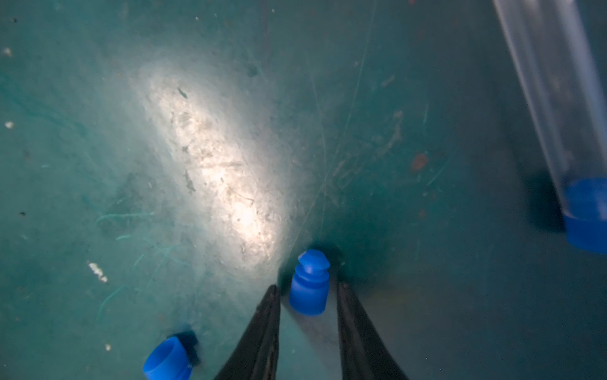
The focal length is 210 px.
breadth of the blue stopper seen at column 308, row 294: 1.5cm
the blue stopper seen at column 308, row 294 distance from viewpoint: 8.3cm
